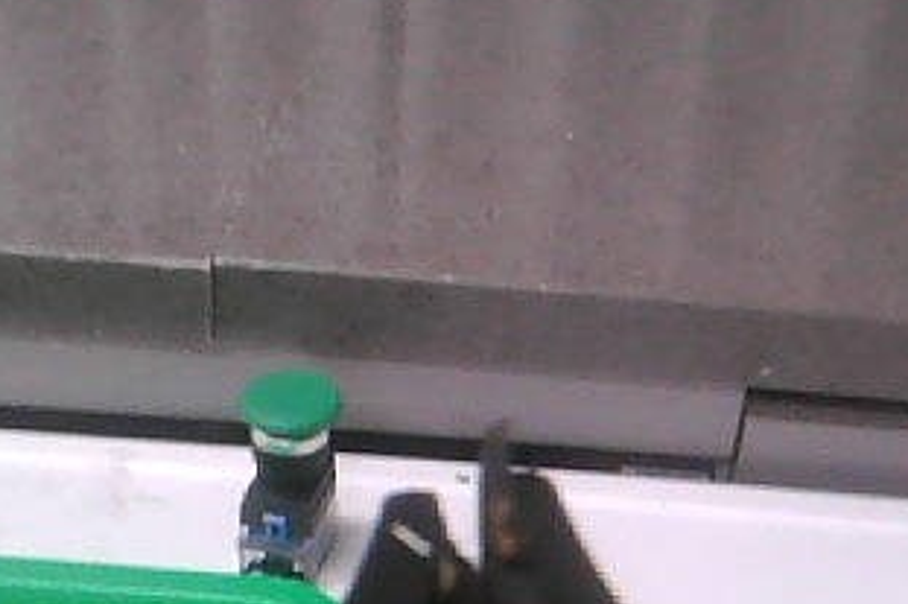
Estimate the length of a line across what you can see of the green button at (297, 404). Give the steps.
True size ≈ 3.7 cm
Opposite edges: (240, 404), (340, 404)
Size in the image = 340 − 240 = 100 px
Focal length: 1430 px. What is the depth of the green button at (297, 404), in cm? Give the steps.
Depth = focal length × true size / size in the image = 1430 × 3.7 / 100 = 52.9 cm
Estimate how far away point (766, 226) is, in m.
0.64
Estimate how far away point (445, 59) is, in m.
0.82
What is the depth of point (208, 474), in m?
0.61
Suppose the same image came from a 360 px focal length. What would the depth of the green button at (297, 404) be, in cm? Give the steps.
Depth = focal length × true size / size in the image = 360 × 3.7 / 100 = 13.3 cm
